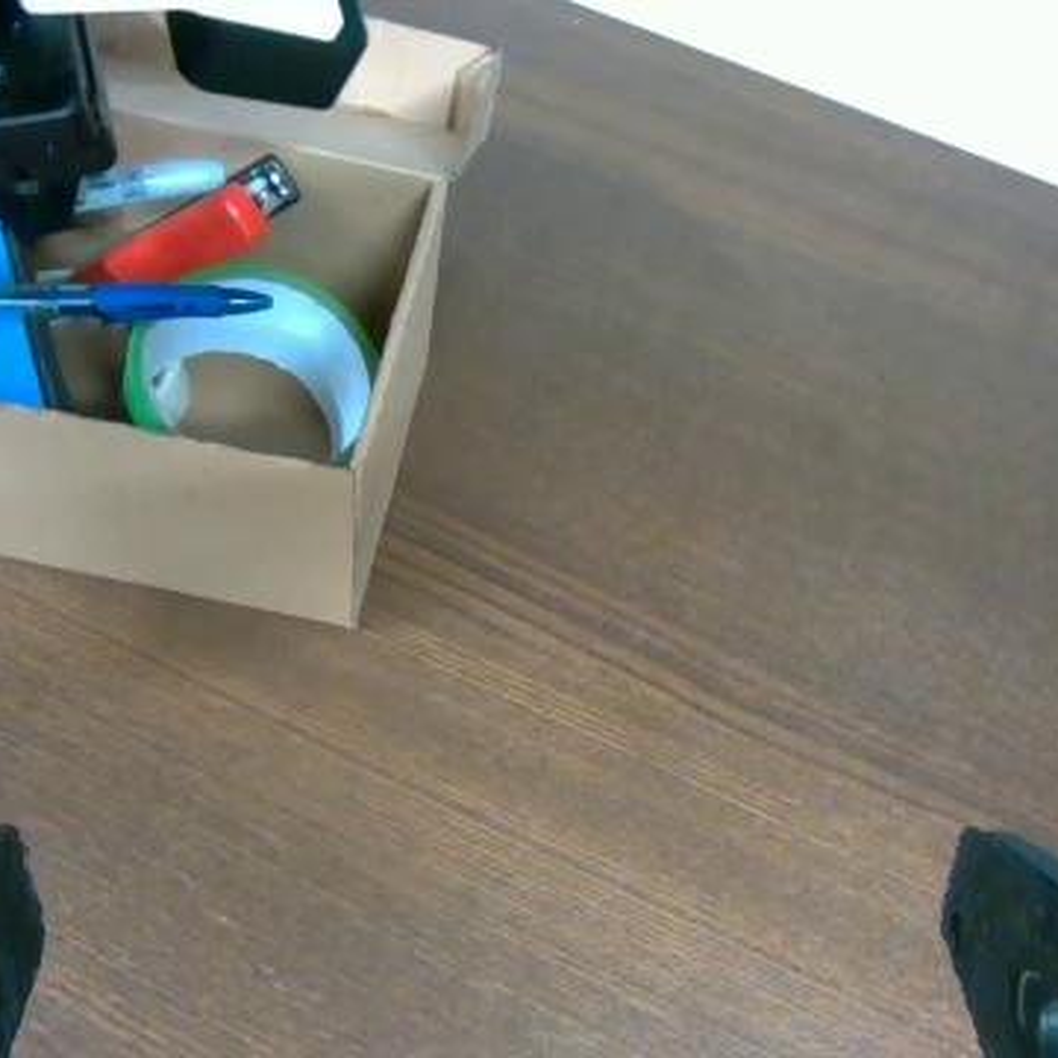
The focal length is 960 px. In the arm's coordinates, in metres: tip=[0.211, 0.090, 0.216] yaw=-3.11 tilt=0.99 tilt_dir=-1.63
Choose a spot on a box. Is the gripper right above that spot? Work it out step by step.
Box: pixel (192, 515)
Where the gripper would land: (390, 1036)
Offset right in the picture ≈ -0.075 m
Offset up in the picture ≈ 0.141 m
Picture right, in the arm's axes = (cos(yaw), sin(yaw)) = (cos(-3.11), sin(-3.11)) = (-1.000, -0.032)
Picture up, in the arm's axes = (-sin(yaw), cos(yaw)) = (0.032, -1.000)
Move = offset right × picture right + offset up × picture up = -0.075 × (-1.000, -0.032) + 0.141 × (0.032, -1.000) = (0.080, -0.139) m
Goal = tip + move = (0.211, 0.090) + (0.080, -0.139) = (0.291, -0.049) m
Distance to move = √(0.080² + (-0.139)²) = 0.160 m
Lined up (within 0.02 m)? 0.160 ≥ 0.02, so no
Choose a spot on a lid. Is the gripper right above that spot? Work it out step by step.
Lid: pixel (439, 92)
Where the gripper would land: (390, 1036)
Offset right in the picture ≈ -0.007 m (as if seen from straight overhead; perspective puts the point's pixel right of the landing spot)
Offset up in the picture ≈ 0.390 m
Picture right, in the arm's axes = (cos(yaw), sin(yaw)) = (cos(-3.11), sin(-3.11)) = (-1.000, -0.032)
Picture up, in the arm's axes = (-sin(yaw), cos(yaw)) = (0.032, -1.000)
Move = offset right × picture right + offset up × picture up = -0.007 × (-1.000, -0.032) + 0.390 × (0.032, -1.000) = (0.019, -0.390) m
Goal = tip + move = (0.211, 0.090) + (0.019, -0.390) = (0.230, -0.300) m
Distance to move = √(0.019² + (-0.390)²) = 0.390 m
Lined up (within 0.02 m)? 0.390 ≥ 0.02, so no
